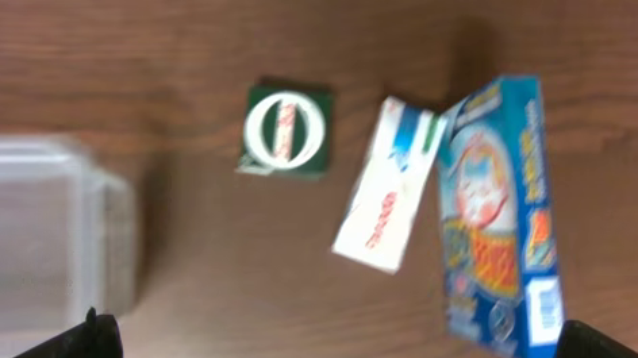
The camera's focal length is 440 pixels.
camera depth of point column 564, row 33 = 37 cm
point column 396, row 26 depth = 37 cm
point column 157, row 215 distance from viewpoint = 34 cm
depth at point column 184, row 156 = 35 cm
closer: point column 237, row 35 or point column 540, row 315 = point column 540, row 315
viewer distance to point column 227, row 206 = 34 cm
